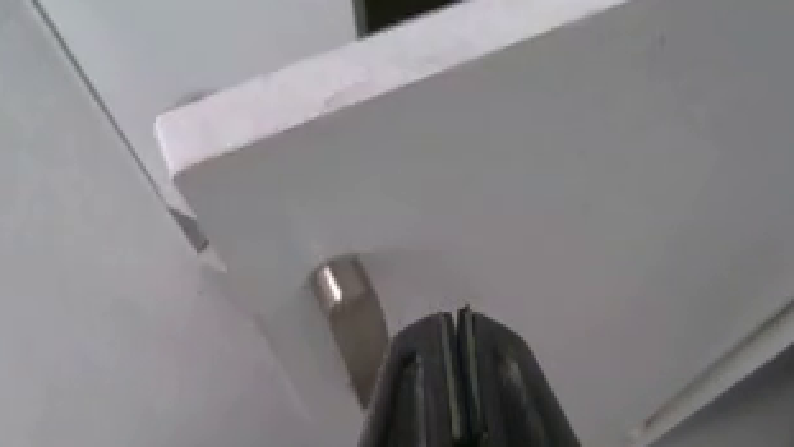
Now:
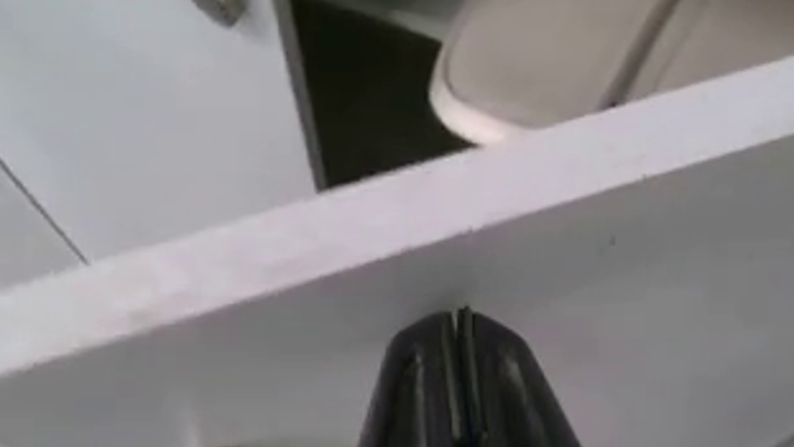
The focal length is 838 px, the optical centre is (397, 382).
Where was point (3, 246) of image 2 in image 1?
[44, 142]
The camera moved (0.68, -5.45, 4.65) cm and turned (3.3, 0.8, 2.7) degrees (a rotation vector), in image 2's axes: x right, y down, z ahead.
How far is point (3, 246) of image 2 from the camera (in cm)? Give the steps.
Same point in image 1: (44, 142)
Lens distortion: small
Without the rotation = (44, 142) rotated by (-3.3, -0.8, -2.7) degrees = (26, 209)
Parallax in y = 209 − 246 = -37 px
Pixels from centre = 209 − 382 = -173 px
Depth = (focal length × move down − pixels from centre × move ahead) ÷ parallax = (838 × (-5.45) − (-173) × 4.65) ÷ (-37) = (-4567.1 − (-804.45)) ÷ (-37) = -3762.65 ÷ (-37) = 101.7 cm
